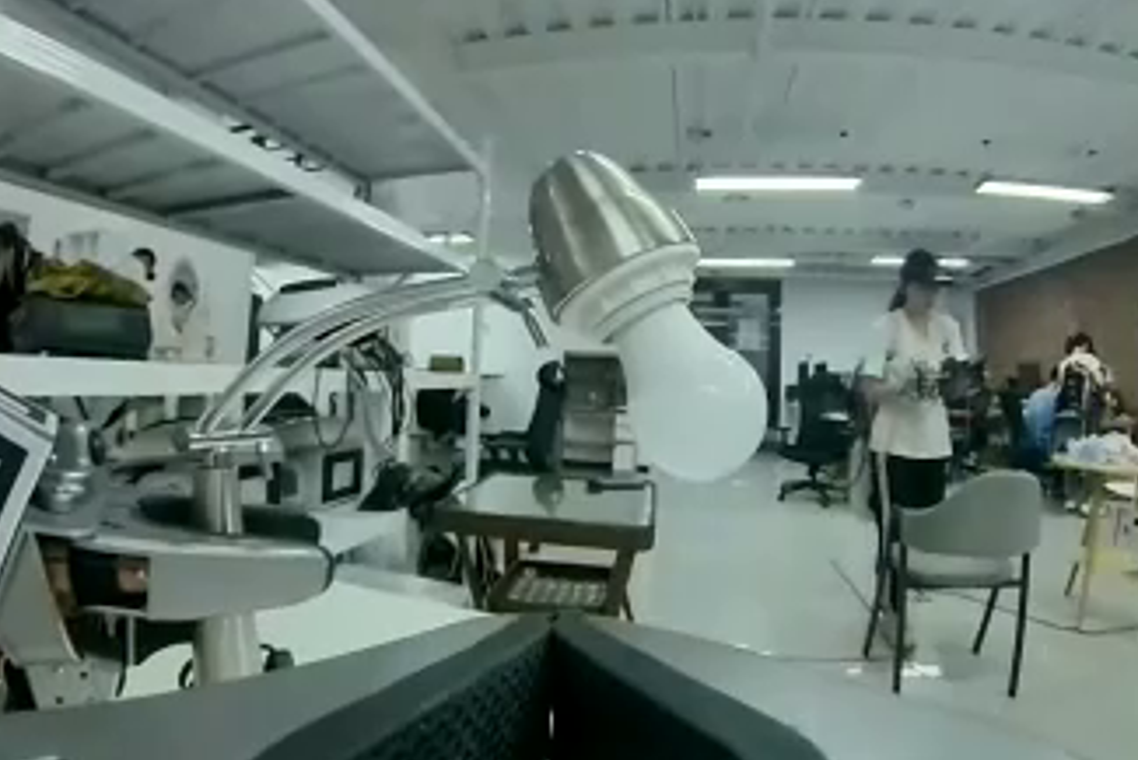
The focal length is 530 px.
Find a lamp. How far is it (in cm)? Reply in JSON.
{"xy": [618, 260], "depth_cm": 16.7}
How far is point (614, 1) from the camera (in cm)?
232.7
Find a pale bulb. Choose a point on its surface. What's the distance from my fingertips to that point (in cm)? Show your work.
Where the fingertips would meet: at (529, 594), depth ≈ 10.7 cm
Pale bulb: at (695, 397), depth ≈ 17.2 cm
Ahead = object depth - fingertip depth = 17.2 - 10.7 = 6.5 cm
Right of the fingertips ≈ 5.1 cm
Down from the fingertips ≈ -3.6 cm
Straight-line distance = sqrt(ahead^2 + right^2 + down^2) = sqrt(6.5^2 + 5.1^2 + (-3.6)^2) = 9.0 cm
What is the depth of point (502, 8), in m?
2.397
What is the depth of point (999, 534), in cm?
128.2
